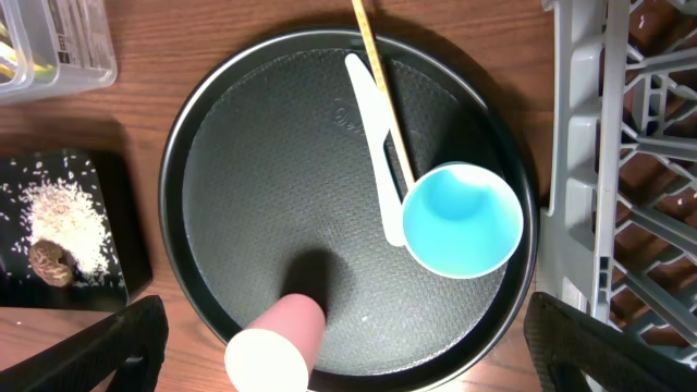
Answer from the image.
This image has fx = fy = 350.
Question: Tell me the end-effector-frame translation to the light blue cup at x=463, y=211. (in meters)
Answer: 0.098 meters right, 0.066 meters down, 0.194 meters forward

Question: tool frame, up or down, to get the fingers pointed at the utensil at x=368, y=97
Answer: up

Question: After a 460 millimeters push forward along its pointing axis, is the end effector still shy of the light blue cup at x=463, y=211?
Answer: no

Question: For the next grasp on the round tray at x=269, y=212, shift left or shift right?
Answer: left

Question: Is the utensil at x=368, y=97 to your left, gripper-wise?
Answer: no

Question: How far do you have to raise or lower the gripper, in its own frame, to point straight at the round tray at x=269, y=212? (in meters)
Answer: 0.094 meters down

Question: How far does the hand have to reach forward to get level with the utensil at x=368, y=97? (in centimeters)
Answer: 23.5 centimeters

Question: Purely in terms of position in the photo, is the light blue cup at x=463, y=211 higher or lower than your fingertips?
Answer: higher

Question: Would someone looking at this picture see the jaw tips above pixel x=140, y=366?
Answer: yes

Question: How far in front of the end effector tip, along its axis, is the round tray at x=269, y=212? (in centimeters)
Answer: 24.5 centimeters

